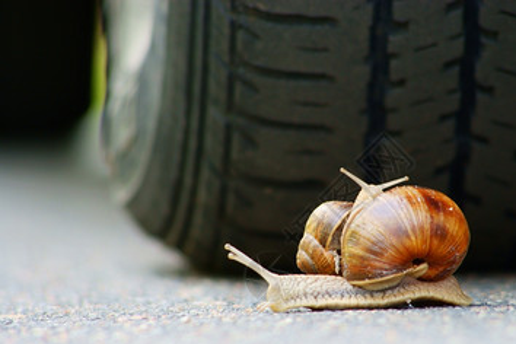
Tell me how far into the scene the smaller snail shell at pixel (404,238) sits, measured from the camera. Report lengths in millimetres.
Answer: 362 mm from the camera.
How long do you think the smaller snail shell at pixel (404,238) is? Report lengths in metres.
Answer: About 0.038 m, I think.
